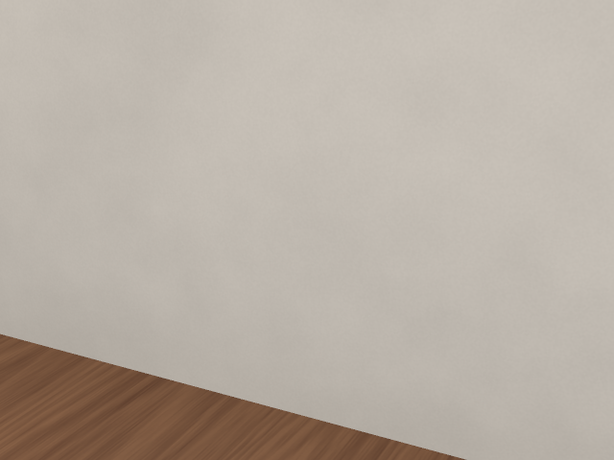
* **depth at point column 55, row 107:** 0.243 meters
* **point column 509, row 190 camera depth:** 0.192 meters
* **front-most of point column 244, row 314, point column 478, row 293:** point column 478, row 293
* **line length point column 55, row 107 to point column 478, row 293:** 0.140 meters
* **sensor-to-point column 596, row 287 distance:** 0.192 meters
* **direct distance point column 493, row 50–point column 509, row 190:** 0.034 meters
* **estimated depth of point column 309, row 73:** 0.204 meters
